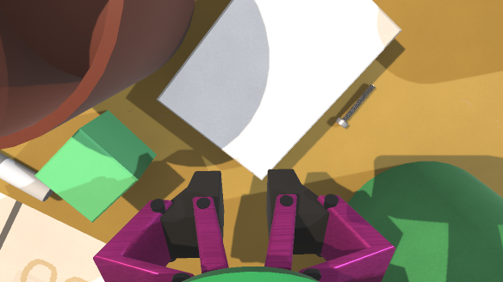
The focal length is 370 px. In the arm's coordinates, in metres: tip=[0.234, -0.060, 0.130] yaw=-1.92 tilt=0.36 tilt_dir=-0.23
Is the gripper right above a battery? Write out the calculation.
Battery: at (15, 174)
Where the gripper would land: (247, 153)
Error right in the image ≈ -0.114 m
Error up in the image ≈ -0.005 m
Image right, in the arm's axes = (cos(yaw), sin(yaw)) = (cos(-1.92), sin(-1.92)) = (-0.342, -0.940)
Image up, in the arm's axes = (-sin(yaw), cos(yaw)) = (0.940, -0.342)
Move = error right · image right + error up · image up = -0.114 · (-0.342, -0.940) + (-0.005) · (0.940, -0.342) = (0.034, 0.109) m
Goal = tip + move = (0.234, -0.060) + (0.034, 0.109) = (0.268, 0.049) m
Distance to move = √(0.034² + 0.109²) = 0.114 m
Lined up (within 0.02 m)? 0.114 ≥ 0.02, so no
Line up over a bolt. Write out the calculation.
Bolt: at (354, 107)
Where the gripper would land: (247, 153)
Error right in the image ≈ 0.050 m
Error up in the image ≈ 0.024 m
Image right, in the arm's axes = (cos(yaw), sin(yaw)) = (cos(-1.92), sin(-1.92)) = (-0.342, -0.940)
Image up, in the arm's axes = (-sin(yaw), cos(yaw)) = (0.940, -0.342)
Move = error right · image right + error up · image up = 0.050 · (-0.342, -0.940) + 0.024 · (0.940, -0.342) = (0.005, -0.055) m
Goal = tip + move = (0.234, -0.060) + (0.005, -0.055) = (0.239, -0.115) m
Distance to move = √(0.005² + (-0.055)²) = 0.055 m
Lined up before the move (within 0.02 m)? 0.055 ≥ 0.02, so no
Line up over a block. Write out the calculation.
Block: at (96, 165)
Where the gripper would land: (247, 153)
Error right in the image ≈ -0.063 m
Error up in the image ≈ 0.008 m, after correcting for the viewing angle (in raw pixels, the point is below the landing spot)
Image right, in the arm's axes = (cos(yaw), sin(yaw)) = (cos(-1.92), sin(-1.92)) = (-0.342, -0.940)
Image up, in the arm's axes = (-sin(yaw), cos(yaw)) = (0.940, -0.342)
Move = error right · image right + error up · image up = -0.063 · (-0.342, -0.940) + 0.008 · (0.940, -0.342) = (0.029, 0.056) m
Goal = tip + move = (0.234, -0.060) + (0.029, 0.056) = (0.263, -0.004) m
Distance to move = √(0.029² + 0.056²) = 0.063 m
Lined up before the move (within 0.02 m)? 0.063 ≥ 0.02, so no
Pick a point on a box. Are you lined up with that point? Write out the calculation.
Box: at (278, 56)
Where the gripper would land: (247, 153)
Error right in the image ≈ 0.013 m
Error up in the image ≈ 0.051 m
Image right, in the arm's axes = (cos(yaw), sin(yaw)) = (cos(-1.92), sin(-1.92)) = (-0.342, -0.940)
Image up, in the arm's axes = (-sin(yaw), cos(yaw)) = (0.940, -0.342)
Move = error right · image right + error up · image up = 0.013 · (-0.342, -0.940) + 0.051 · (0.940, -0.342) = (0.043, -0.030) m
Goal = tip + move = (0.234, -0.060) + (0.043, -0.030) = (0.277, -0.090) m
Distance to move = √(0.043² + (-0.030)²) = 0.052 m
Lined up (within 0.02 m)? 0.052 ≥ 0.02, so no
